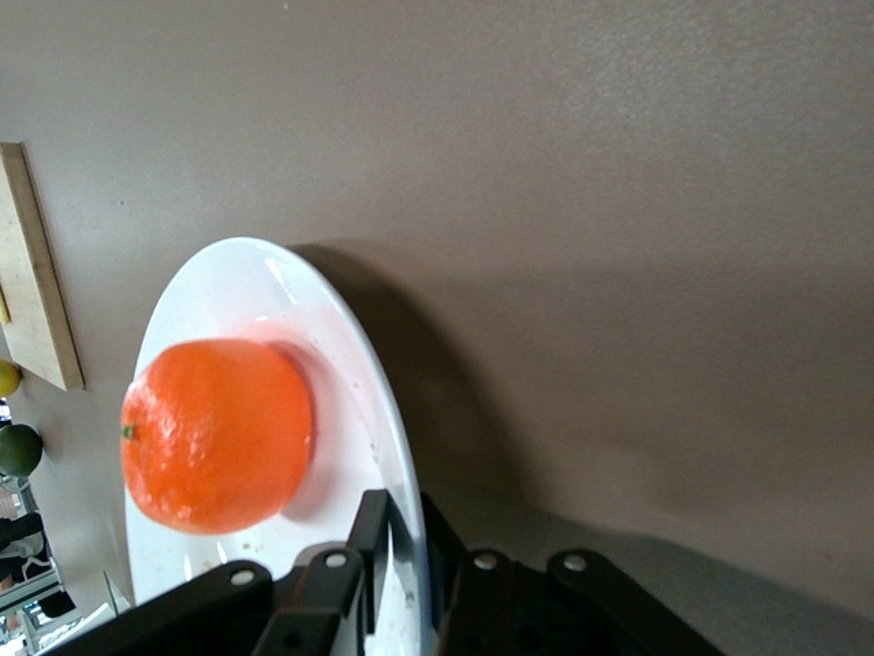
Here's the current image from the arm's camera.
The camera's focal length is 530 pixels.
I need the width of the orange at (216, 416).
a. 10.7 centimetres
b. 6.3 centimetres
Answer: b
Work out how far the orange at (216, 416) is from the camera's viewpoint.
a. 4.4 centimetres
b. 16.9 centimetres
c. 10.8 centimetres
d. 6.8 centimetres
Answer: b
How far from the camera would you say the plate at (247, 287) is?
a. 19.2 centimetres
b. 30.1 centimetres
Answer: a
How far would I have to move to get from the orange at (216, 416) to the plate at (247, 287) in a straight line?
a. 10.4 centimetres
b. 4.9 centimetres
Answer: b
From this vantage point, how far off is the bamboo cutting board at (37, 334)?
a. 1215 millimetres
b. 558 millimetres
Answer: b
